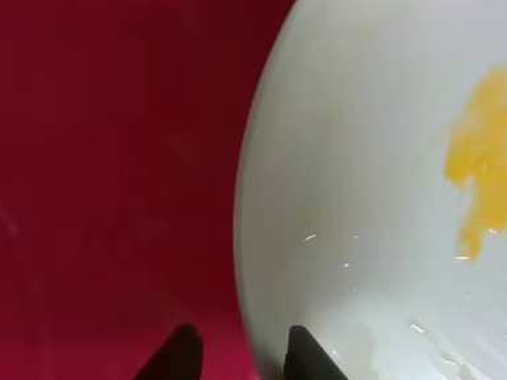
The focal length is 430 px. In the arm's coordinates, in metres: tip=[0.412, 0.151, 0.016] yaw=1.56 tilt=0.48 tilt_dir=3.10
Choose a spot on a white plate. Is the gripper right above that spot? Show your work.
White plate: pixel (506, 337)
Going straight down, the gripper lands at: (237, 322)
Offset right in the image ≈ 0.072 m
Offset up in the image ≈ -0.003 m
Image right, in the arm's axes = (cos(yaw), sin(yaw)) = (cos(1.56), sin(1.56)) = (0.011, 1.000)
Image up, in the arm's axes = (-sin(yaw), cos(yaw)) = (-1.000, 0.011)
Move = offset right × image right + offset up × image up = 0.072 × (0.011, 1.000) + (-0.003) × (-1.000, 0.011) = (0.004, 0.072) m
New position = tip + move = (0.412, 0.151) + (0.004, 0.072) = (0.416, 0.223) m
Length of the move = √(0.004² + 0.072²) = 0.072 m
Lined up (within 0.02 m)? 0.072 ≥ 0.02, so no
